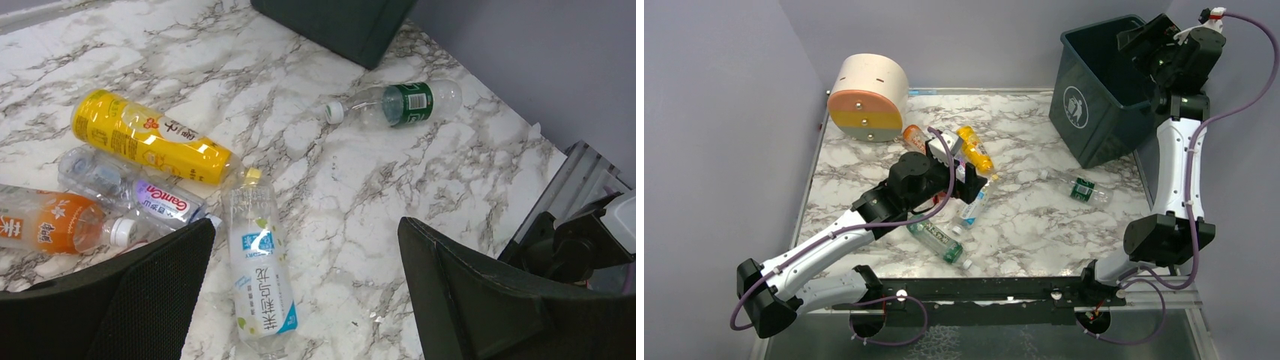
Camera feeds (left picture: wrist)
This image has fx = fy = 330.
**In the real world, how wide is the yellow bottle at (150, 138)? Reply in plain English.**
I'd say 6.4 cm.

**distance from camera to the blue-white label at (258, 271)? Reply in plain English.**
Close to 33.4 cm.

